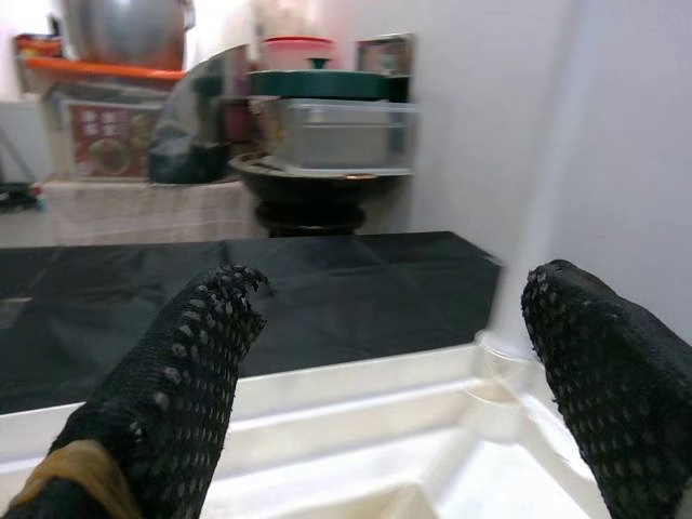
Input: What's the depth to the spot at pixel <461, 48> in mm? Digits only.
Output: 815
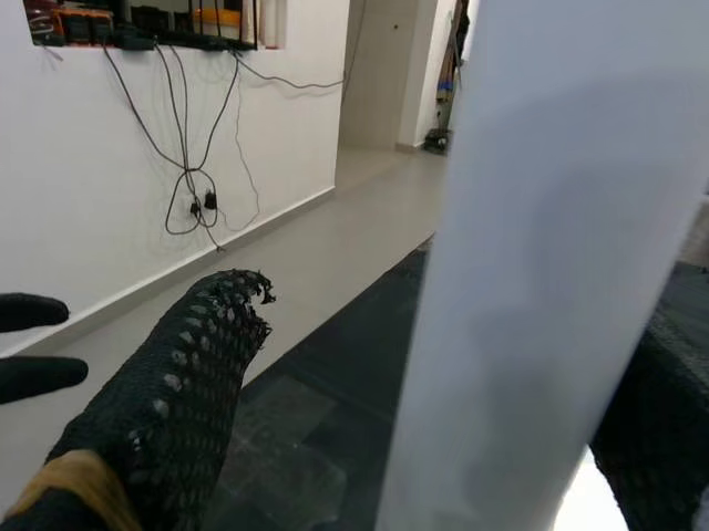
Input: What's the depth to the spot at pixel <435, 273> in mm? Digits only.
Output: 61
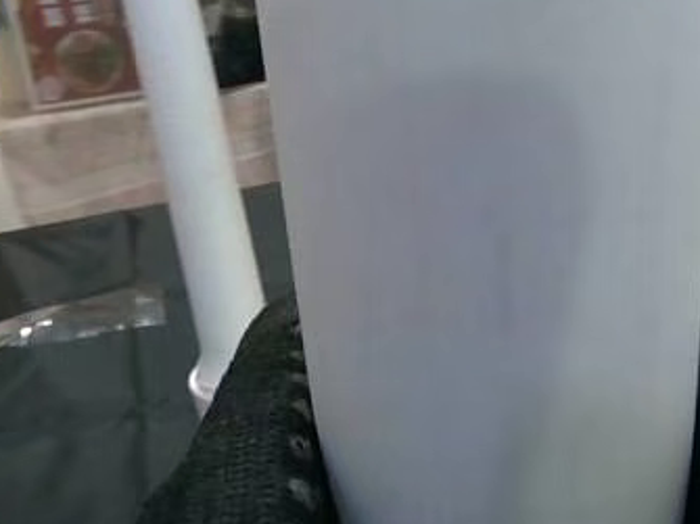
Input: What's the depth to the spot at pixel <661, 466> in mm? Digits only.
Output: 62
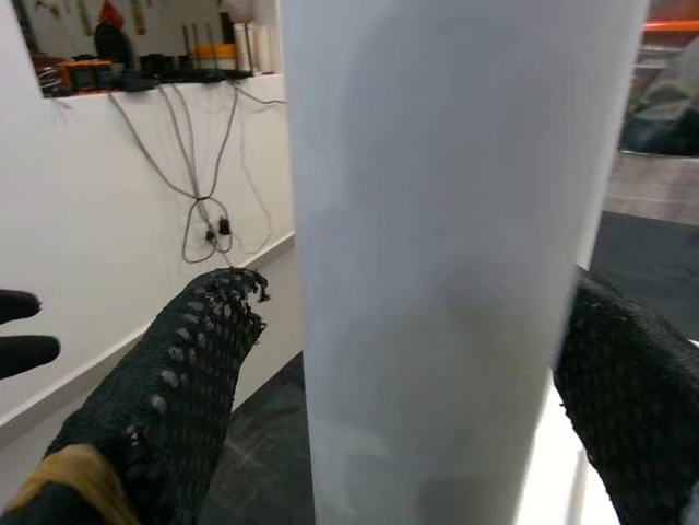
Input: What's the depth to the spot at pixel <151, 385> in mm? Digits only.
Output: 60
